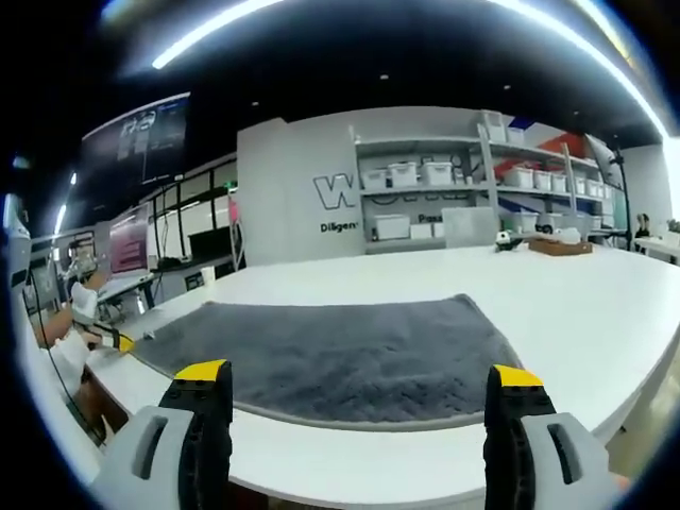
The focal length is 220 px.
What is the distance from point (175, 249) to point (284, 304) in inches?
189.70

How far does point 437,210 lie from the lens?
9.076 ft

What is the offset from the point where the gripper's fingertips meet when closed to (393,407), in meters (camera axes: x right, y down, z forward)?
(0.031, 0.089, 0.064)

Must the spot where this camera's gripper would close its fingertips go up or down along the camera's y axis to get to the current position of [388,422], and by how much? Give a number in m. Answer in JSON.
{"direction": "down", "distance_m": 0.095}

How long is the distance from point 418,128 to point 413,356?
3170 mm

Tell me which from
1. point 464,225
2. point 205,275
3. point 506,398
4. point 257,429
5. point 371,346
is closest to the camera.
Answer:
point 506,398

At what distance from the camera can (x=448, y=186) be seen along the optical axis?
2068mm

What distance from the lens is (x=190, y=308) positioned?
578mm

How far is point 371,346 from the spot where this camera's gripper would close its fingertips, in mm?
200

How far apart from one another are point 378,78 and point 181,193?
424.9 cm

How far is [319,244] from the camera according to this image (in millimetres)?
2986

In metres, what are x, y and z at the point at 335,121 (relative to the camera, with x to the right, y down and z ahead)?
(-0.236, -1.982, 2.662)

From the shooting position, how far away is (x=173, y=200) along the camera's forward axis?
3.55 metres

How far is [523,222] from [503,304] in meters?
2.62

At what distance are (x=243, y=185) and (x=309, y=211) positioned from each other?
3.481ft

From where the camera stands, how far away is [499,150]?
2.13 meters

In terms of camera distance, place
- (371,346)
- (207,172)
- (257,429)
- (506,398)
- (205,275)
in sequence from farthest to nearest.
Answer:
(207,172), (205,275), (371,346), (257,429), (506,398)

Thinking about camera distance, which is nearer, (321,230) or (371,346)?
(371,346)

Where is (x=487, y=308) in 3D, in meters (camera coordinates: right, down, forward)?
(0.276, 0.090, 0.394)

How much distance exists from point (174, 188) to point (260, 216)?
9.167 feet

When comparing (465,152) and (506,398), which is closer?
(506,398)

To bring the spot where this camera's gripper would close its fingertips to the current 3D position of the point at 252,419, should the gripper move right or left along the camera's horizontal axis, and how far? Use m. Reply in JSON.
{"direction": "left", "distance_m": 0.120}

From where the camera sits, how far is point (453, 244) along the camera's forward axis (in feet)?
4.91

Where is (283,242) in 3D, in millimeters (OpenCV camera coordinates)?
(-929, -291, 2924)

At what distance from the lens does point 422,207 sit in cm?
277.8

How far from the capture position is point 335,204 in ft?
9.43

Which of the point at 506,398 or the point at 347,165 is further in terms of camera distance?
the point at 347,165
